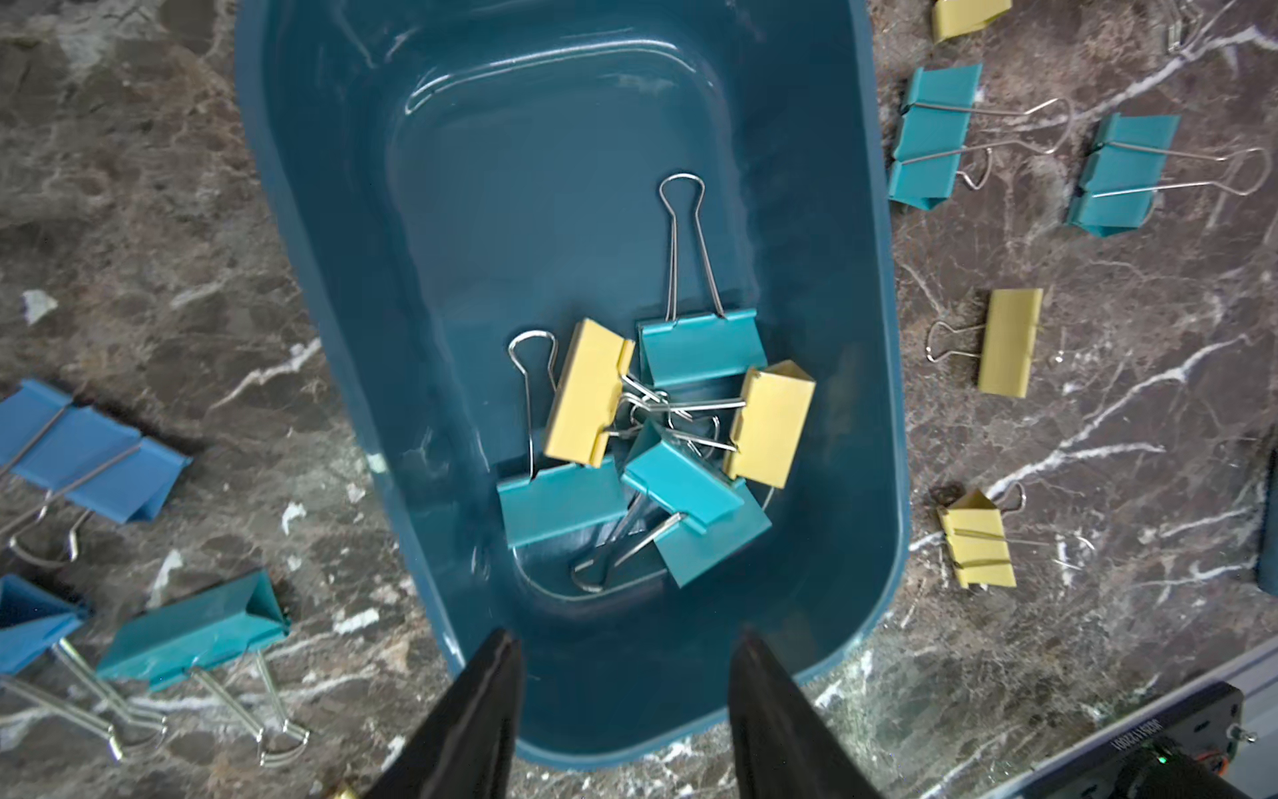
Operator: which is nearer, the storage box at pixel (x=311, y=241) or the binder clip at pixel (x=587, y=394)
Robot: storage box
Operator: Does the binder clip at pixel (x=587, y=394) measure wider than 4 cm across? (Y/N)
Robot: N
Operator: wondering how long the binder clip at pixel (x=587, y=394) is
Answer in centimetres.
Robot: 5.0
